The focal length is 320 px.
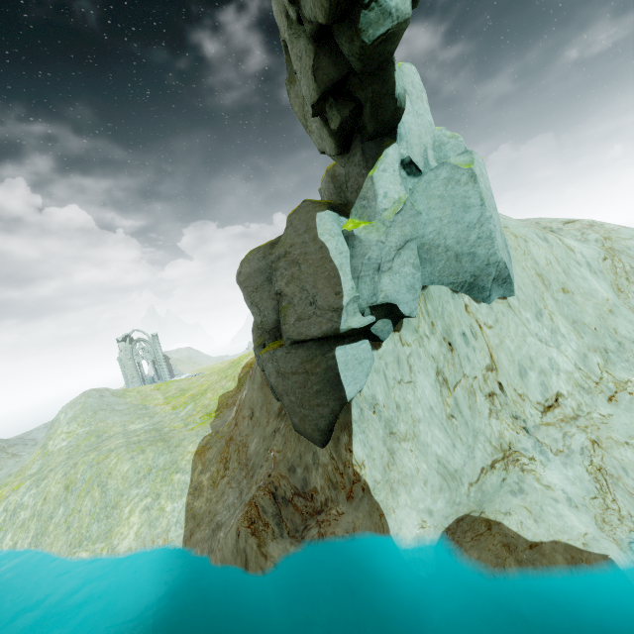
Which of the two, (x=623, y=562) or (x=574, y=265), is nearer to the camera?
(x=623, y=562)

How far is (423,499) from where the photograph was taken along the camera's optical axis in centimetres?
1278

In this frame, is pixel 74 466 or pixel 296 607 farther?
pixel 74 466

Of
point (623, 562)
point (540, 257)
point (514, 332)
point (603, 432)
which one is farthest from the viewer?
point (540, 257)

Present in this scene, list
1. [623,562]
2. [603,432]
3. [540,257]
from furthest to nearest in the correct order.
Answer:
[540,257] > [603,432] > [623,562]

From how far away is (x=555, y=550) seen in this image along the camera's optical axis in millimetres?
9492

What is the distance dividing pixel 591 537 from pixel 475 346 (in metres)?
6.84

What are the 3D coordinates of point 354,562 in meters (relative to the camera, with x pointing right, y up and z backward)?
(1.45, -9.58, -12.39)

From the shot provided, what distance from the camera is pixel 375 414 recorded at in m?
14.6

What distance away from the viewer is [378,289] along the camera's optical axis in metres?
13.5

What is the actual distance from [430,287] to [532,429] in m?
6.82

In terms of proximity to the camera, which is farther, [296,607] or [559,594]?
[296,607]

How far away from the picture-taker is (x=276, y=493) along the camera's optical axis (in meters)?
14.4

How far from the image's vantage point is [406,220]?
13.3 metres

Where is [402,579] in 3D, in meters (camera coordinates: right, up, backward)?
(3.03, -9.27, -11.22)

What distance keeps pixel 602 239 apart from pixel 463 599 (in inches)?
653

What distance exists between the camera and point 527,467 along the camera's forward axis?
11.3 meters

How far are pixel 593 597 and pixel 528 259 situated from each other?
12.0 m

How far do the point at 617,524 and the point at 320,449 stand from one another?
1059 centimetres

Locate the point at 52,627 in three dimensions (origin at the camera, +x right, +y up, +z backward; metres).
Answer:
(-12.62, -14.79, -15.10)

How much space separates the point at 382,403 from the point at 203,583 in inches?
444

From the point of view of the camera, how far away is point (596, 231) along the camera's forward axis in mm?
15781

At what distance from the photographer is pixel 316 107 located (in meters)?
13.5
